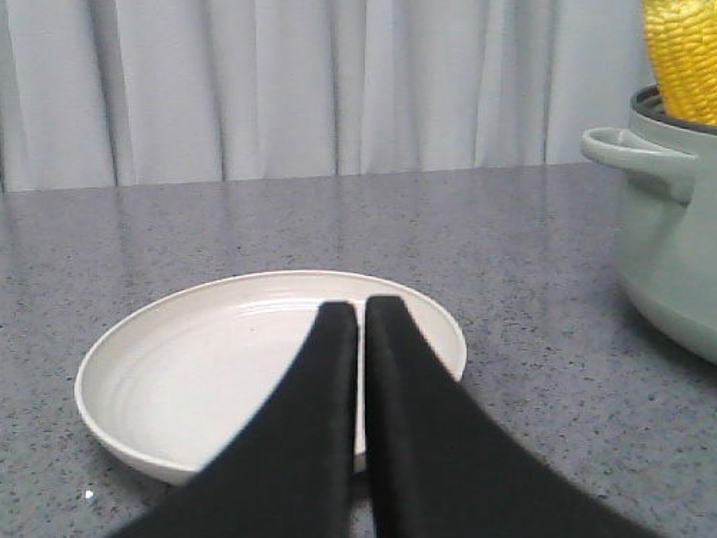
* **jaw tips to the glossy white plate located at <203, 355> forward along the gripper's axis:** 23.4 cm.
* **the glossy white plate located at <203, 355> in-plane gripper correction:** Left: 8.3 cm, down: 17.2 cm.
